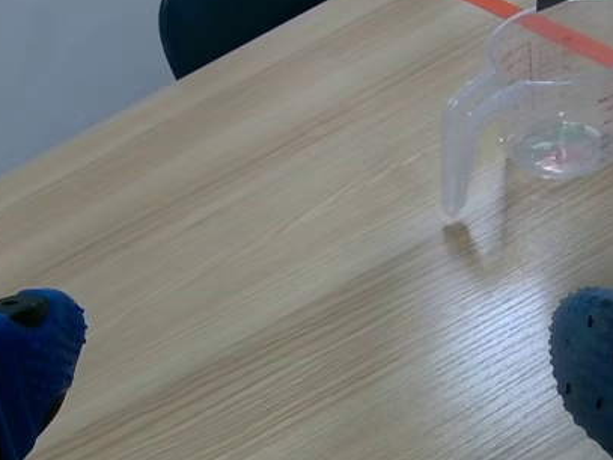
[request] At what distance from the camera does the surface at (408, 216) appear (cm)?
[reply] Looks like 42.6 centimeters.
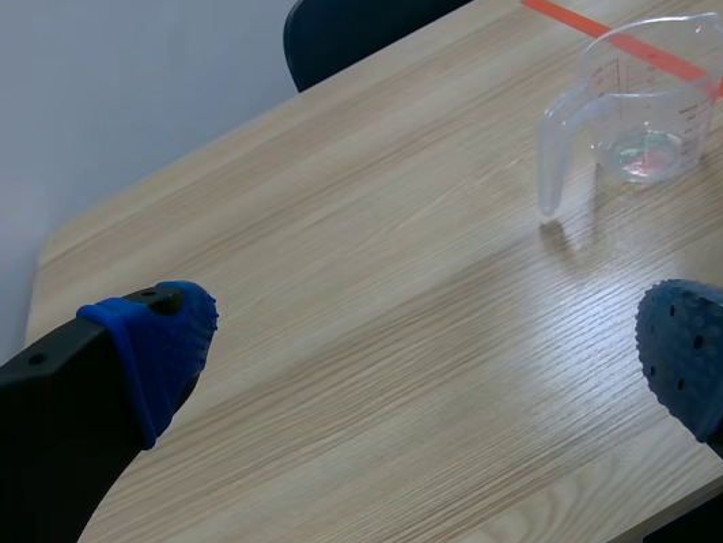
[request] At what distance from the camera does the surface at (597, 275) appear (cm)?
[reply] Looks like 35.0 centimeters.
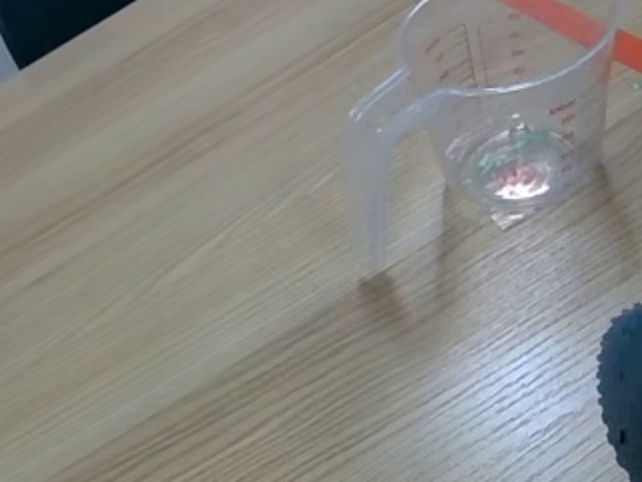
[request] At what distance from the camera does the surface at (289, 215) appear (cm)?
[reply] Looks like 43.7 centimeters.
